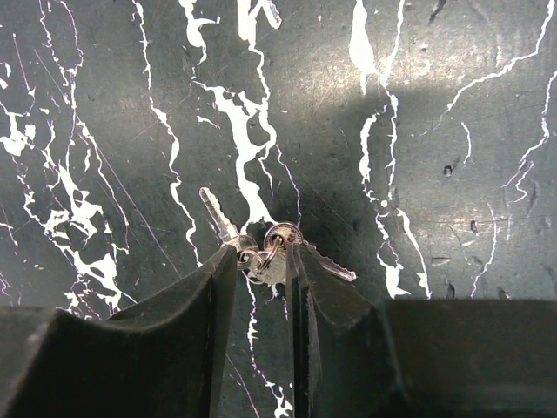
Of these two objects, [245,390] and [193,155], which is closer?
[193,155]

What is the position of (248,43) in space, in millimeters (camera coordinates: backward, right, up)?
(-140, -13, 70)

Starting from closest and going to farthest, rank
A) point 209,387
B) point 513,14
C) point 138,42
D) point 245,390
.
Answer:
point 209,387, point 513,14, point 138,42, point 245,390

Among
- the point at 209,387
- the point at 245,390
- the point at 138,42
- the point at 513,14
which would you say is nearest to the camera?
the point at 209,387

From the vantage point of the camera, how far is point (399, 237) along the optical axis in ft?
0.484

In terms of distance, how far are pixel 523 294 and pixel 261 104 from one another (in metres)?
0.136

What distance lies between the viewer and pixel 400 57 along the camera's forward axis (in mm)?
129

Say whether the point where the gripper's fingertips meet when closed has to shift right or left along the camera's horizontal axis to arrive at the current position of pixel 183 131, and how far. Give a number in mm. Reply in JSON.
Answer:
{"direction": "left", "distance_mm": 36}

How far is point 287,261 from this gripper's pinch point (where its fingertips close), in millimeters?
19

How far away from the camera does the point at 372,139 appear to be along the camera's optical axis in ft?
0.457

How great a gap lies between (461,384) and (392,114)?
0.122 m

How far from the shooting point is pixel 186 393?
0.221 ft

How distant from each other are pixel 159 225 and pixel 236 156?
56mm

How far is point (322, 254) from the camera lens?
15.8 centimetres

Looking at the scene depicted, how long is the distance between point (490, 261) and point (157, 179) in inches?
6.07

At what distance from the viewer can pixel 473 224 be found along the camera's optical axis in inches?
5.47

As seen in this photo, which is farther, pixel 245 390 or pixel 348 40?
pixel 245 390

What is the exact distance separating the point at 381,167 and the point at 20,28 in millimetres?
181

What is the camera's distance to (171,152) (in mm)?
161

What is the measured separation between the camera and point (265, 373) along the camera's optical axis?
0.184 metres

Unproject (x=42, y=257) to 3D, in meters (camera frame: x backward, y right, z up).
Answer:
(-0.198, -0.139, -0.026)

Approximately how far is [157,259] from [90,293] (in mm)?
54

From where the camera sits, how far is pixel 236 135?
0.152 meters

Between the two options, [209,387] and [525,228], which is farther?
[525,228]

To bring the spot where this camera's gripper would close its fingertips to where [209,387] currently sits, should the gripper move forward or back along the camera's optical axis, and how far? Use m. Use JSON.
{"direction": "back", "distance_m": 0.067}

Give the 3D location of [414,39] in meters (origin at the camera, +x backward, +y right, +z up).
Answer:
(-0.126, 0.051, 0.064)

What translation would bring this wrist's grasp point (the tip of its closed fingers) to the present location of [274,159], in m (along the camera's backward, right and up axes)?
(-0.002, 0.006, 0.040)
